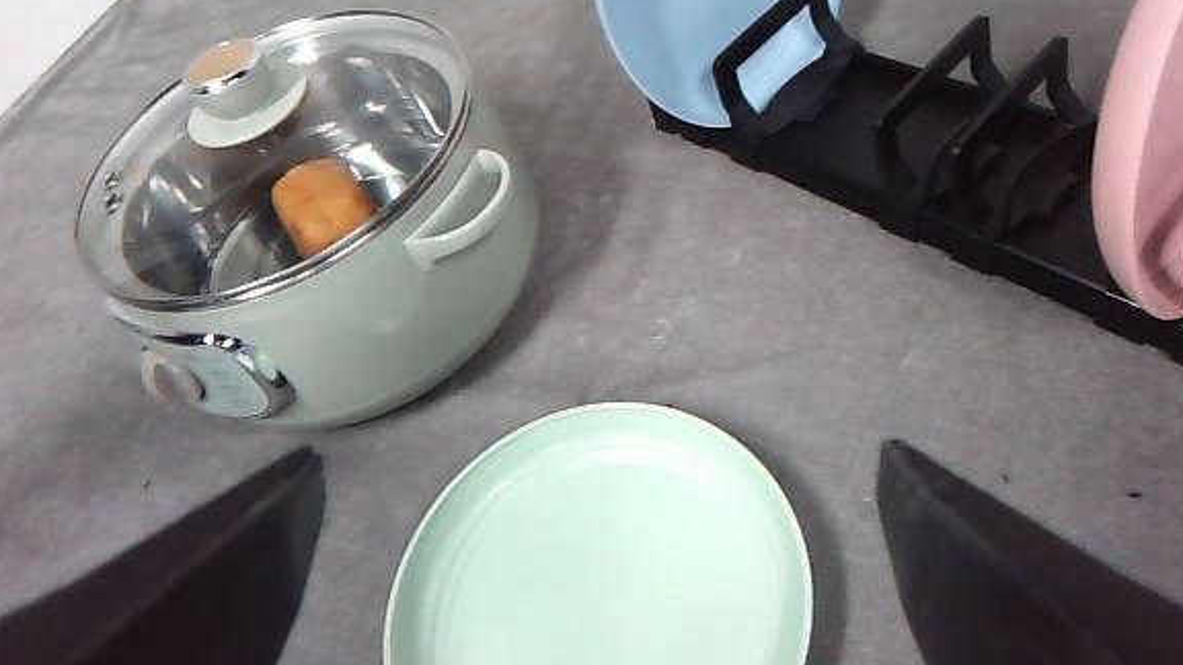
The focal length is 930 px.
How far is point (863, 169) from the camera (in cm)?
56.8
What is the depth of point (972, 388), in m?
0.469
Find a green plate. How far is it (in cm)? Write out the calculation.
Location: (604, 588)
Edge pixels: (397, 574), (810, 574)
Apparent span = 810 - 397 = 413 px
Physical span ~ 19.8 cm
Distance from the camera = focal length * physical span / apparent span = 930 * 19.8 / 413 = 44.6 cm
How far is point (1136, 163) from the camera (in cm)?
35.4
